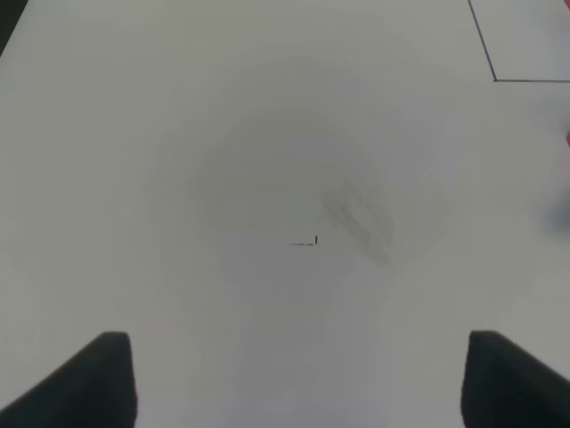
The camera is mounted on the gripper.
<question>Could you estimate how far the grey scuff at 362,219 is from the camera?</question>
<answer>40.0 centimeters.</answer>
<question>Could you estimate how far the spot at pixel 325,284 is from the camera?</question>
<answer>37.0 centimeters.</answer>
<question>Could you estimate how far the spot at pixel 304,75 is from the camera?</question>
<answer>48.8 centimeters.</answer>
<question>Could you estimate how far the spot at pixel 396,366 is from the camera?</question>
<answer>33.9 centimeters.</answer>
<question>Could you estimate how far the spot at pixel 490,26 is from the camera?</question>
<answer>52.6 centimeters.</answer>
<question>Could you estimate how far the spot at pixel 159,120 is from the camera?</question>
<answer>45.6 centimeters.</answer>
